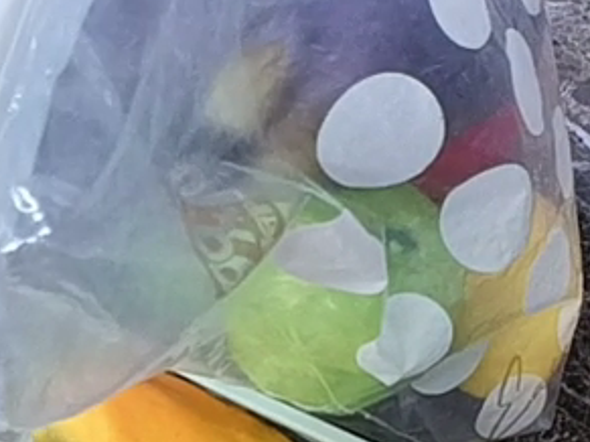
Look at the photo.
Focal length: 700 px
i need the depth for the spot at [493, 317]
Approx. 0.187 m
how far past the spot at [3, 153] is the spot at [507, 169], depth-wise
Approx. 0.090 m
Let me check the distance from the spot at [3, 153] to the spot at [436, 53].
Approx. 0.098 m
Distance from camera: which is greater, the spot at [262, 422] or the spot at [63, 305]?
The spot at [262, 422]
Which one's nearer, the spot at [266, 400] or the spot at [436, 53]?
The spot at [436, 53]
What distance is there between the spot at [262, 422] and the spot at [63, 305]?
Approx. 0.143 m
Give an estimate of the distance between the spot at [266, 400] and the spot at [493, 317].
Approx. 0.075 m
